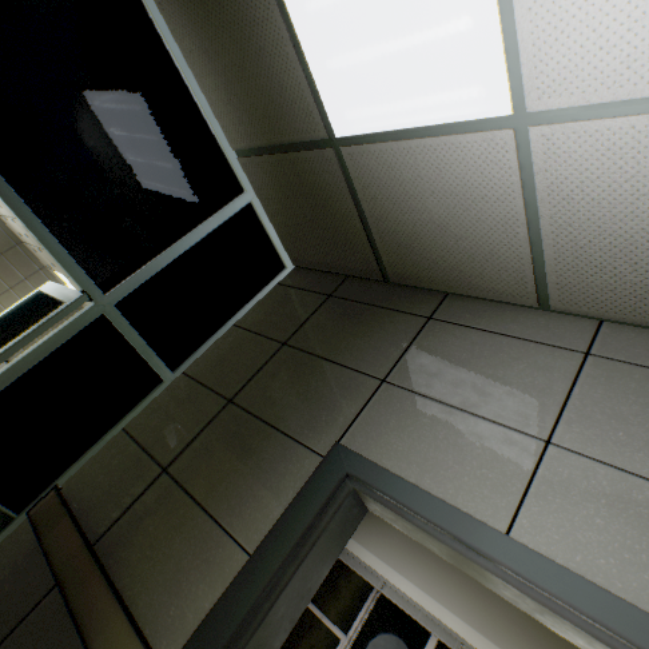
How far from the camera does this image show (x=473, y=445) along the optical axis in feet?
5.90

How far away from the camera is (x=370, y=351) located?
2437mm

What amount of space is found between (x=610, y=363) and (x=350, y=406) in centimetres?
119

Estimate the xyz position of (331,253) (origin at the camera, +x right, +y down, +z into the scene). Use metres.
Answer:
(0.06, -0.52, 3.00)

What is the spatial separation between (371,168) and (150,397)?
203 cm

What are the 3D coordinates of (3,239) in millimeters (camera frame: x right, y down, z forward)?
(-9945, -2687, 13433)

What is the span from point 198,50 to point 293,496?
248 centimetres

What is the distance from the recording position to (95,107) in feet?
7.58

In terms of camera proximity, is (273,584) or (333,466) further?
(333,466)

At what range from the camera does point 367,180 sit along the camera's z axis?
2278 mm

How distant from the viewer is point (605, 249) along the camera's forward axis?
1.70 m

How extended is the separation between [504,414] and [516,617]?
16.6 ft

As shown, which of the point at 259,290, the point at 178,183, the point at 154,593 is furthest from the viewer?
the point at 259,290

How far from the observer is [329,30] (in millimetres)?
1781

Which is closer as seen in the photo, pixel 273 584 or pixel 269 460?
pixel 273 584

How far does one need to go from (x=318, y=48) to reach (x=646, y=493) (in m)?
2.19

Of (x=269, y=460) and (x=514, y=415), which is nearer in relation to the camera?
(x=514, y=415)

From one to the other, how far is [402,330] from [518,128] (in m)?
1.22

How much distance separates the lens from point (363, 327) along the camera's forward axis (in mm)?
2613

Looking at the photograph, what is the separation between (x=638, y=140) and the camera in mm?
1354

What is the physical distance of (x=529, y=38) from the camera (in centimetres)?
134

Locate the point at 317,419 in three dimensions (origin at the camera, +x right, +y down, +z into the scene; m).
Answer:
(-0.03, 0.48, 2.23)

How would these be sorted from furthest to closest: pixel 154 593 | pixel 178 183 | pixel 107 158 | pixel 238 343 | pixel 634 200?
1. pixel 238 343
2. pixel 178 183
3. pixel 107 158
4. pixel 154 593
5. pixel 634 200
